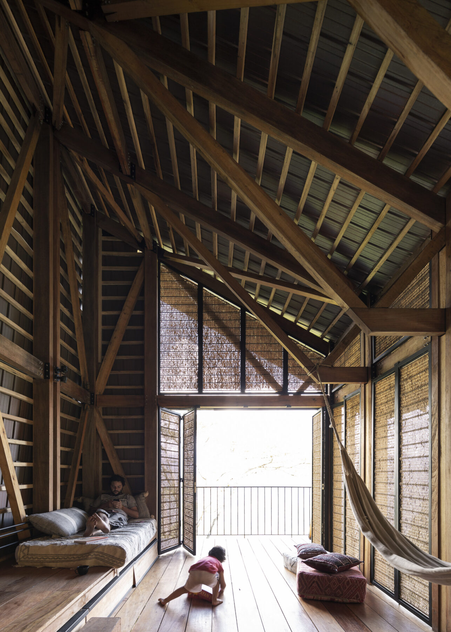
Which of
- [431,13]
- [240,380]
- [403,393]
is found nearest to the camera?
[431,13]

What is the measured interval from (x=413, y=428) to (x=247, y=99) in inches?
112

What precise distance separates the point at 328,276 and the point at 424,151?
0.97m

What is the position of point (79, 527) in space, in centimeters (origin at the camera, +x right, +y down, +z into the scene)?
(-152, 220, 541)

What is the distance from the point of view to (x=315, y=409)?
8508 mm

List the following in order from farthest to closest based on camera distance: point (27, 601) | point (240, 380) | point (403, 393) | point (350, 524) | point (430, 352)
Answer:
point (240, 380) → point (350, 524) → point (403, 393) → point (430, 352) → point (27, 601)

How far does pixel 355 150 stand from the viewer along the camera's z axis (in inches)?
133

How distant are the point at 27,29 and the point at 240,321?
4.73 meters

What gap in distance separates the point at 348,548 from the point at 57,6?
6.32m

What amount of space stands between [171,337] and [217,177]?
334 cm

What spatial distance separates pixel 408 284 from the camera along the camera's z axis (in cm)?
377

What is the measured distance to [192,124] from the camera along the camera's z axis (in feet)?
11.4

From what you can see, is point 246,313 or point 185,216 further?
point 246,313

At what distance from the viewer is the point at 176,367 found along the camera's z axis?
7.78 metres

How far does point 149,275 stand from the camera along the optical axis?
25.7 feet

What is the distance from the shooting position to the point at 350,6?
2730 millimetres

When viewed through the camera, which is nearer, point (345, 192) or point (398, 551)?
point (398, 551)

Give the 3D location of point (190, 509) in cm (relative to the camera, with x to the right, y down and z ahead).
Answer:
(-49, 269, 723)

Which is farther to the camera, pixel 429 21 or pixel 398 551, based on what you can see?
pixel 398 551

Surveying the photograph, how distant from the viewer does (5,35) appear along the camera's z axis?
13.7 feet

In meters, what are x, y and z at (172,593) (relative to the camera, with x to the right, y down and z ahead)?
(-0.47, 2.45, 4.58)

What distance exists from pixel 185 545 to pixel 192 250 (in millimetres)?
4168

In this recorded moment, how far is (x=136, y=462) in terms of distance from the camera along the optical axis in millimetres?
7418
